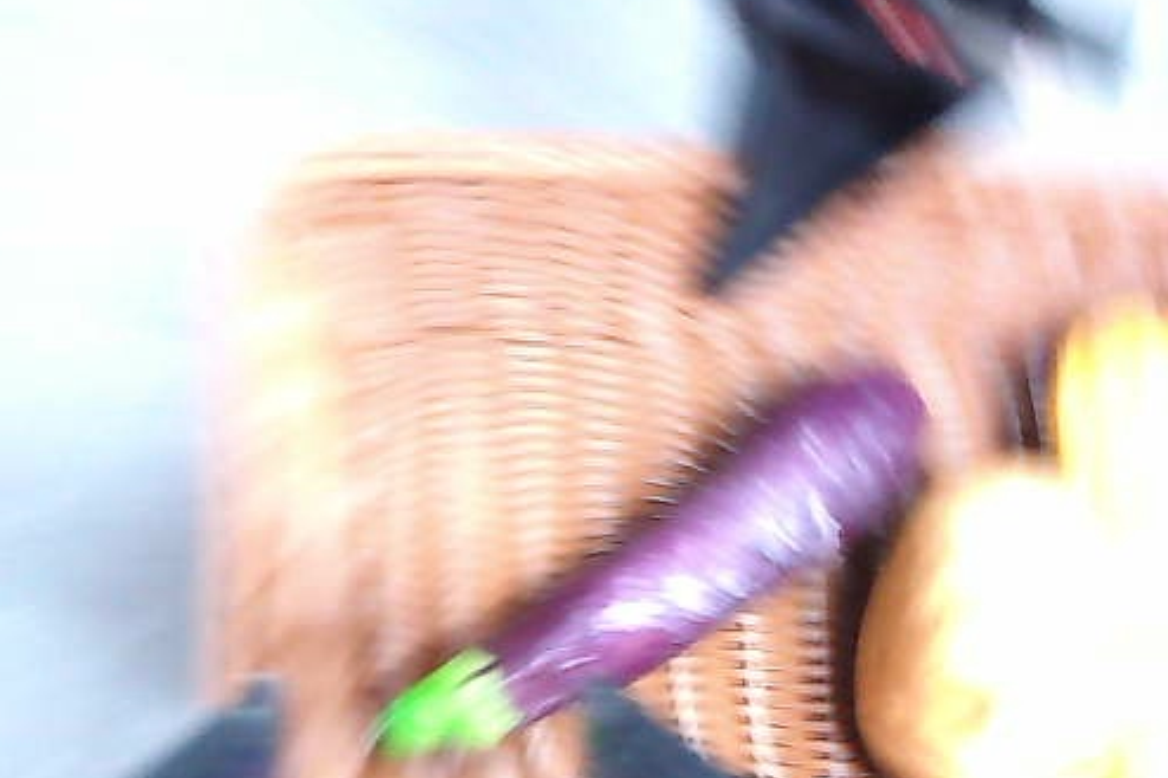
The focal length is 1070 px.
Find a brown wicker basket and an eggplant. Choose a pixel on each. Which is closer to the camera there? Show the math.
Brown wicker basket: pixel (478, 360), depth ≈ 30.5 cm
Eggplant: pixel (606, 620), depth ≈ 26.4 cm
Depths: 26.4 < 30.5
Closer to the camera: eggplant
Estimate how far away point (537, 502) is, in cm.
29.2
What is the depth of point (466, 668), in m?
0.27
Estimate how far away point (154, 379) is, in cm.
34.4
